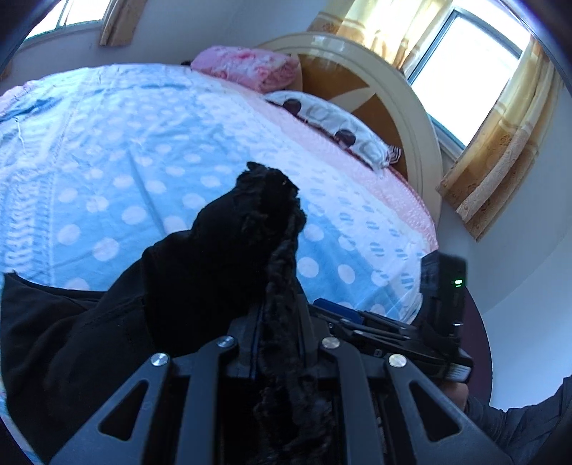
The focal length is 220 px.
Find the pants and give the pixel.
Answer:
(257,222)

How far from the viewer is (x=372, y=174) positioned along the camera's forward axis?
663 millimetres

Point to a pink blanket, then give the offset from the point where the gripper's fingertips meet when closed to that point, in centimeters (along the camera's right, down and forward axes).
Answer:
(250, 70), offset (-15.1, -93.1, 72.6)

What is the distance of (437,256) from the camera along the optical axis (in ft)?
0.492

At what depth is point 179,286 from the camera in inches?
5.15

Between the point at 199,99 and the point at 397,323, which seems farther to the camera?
the point at 199,99

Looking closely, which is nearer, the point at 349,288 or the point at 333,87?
the point at 349,288

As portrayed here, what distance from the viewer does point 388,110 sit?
855 mm

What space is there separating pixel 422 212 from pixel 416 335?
613mm

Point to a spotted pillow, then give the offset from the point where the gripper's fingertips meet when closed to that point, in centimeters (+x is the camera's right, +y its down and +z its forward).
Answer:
(332,125), offset (20.9, -50.6, 62.6)

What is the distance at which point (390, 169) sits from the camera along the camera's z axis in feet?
2.769

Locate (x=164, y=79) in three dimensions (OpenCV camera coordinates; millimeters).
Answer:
(-456, -656, 597)

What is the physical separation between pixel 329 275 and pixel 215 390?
0.248m

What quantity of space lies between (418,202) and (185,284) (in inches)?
33.79

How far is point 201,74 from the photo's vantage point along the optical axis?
0.830 m

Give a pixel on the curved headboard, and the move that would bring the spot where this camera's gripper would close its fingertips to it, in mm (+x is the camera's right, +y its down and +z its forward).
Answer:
(404, 118), offset (614, -655, 688)

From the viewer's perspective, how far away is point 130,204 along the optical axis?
0.224 meters

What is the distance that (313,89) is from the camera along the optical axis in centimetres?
108.5

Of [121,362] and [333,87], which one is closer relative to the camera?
[121,362]

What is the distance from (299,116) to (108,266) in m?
0.878

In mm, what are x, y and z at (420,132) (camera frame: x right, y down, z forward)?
(681, -540, 790)
